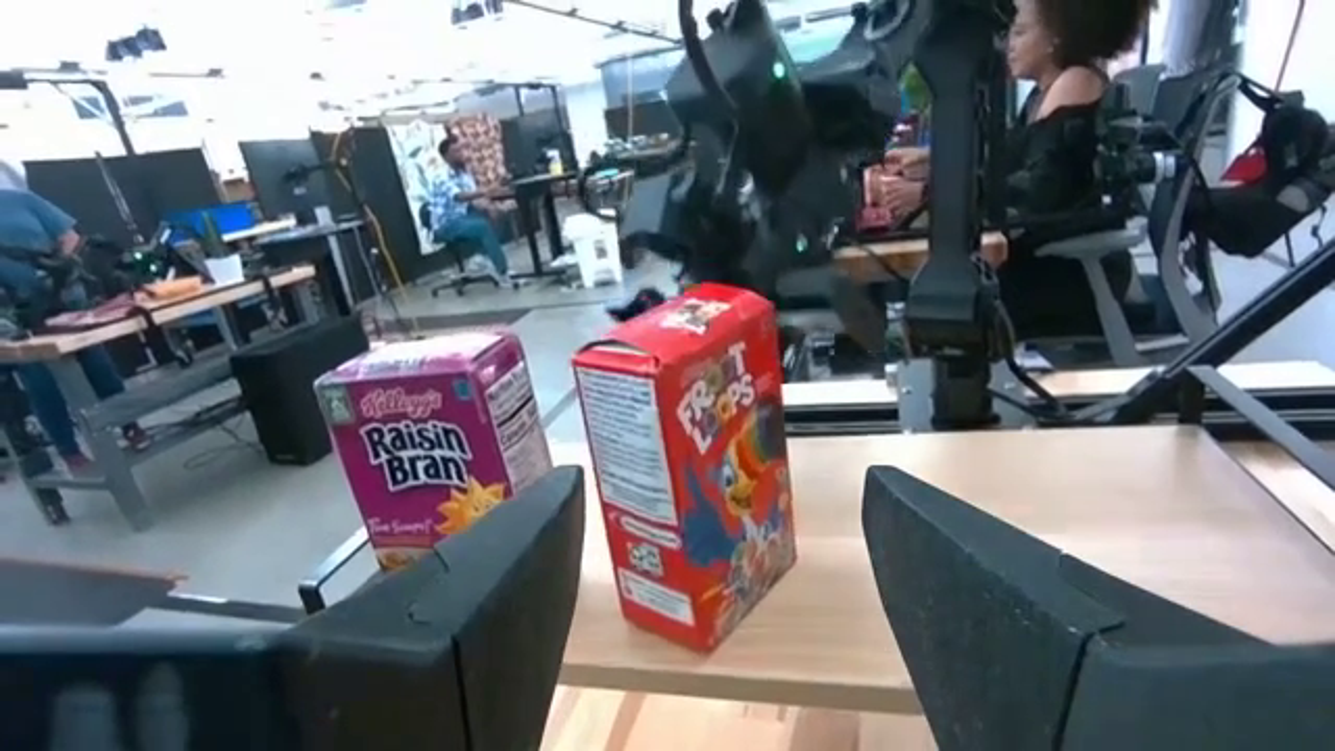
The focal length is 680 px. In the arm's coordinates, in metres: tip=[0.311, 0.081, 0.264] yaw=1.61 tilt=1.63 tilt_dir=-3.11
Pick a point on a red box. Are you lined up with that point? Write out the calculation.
Red box: pixel (689, 459)
Going straight down, the gripper lands: below the picture
Offset right in the picture ~ -0.012 m
Offset up in the picture ~ 0.117 m
Picture right, in the arm's axes = (cos(yaw), sin(yaw)) = (cos(1.61), sin(1.61)) = (-0.039, 0.999)
Picture up, in the arm's axes = (-sin(yaw), cos(yaw)) = (-0.999, -0.039)
Move = offset right * picture right + offset up * picture up = -0.012 * (-0.039, 0.999) + 0.117 * (-0.999, -0.039) = (-0.116, -0.017) m
Goal = tip + move = (0.311, 0.081) + (-0.116, -0.017) = (0.195, 0.064) m
Distance to move = sqrt((-0.116)**2 + (-0.017)**2) = 0.117 m
Lined up (within 0.02 m)? 0.117 >= 0.02, so no
